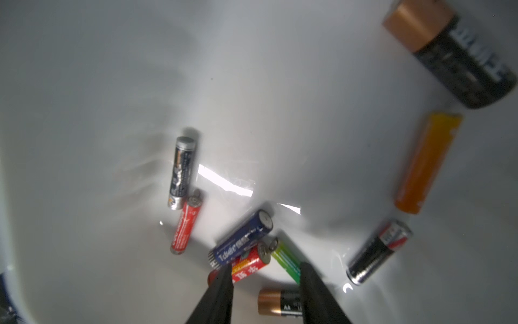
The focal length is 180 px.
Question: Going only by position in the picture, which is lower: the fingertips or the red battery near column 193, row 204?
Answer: The fingertips.

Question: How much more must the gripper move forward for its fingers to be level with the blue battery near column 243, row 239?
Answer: Around 1.7 cm.

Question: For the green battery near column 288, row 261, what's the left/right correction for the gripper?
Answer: 1.7 cm to the right.

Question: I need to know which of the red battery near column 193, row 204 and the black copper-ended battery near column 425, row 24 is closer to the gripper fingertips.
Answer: The red battery.

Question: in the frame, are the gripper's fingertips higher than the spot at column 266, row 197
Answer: No.

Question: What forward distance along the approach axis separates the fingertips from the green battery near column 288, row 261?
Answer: Around 1.5 cm.

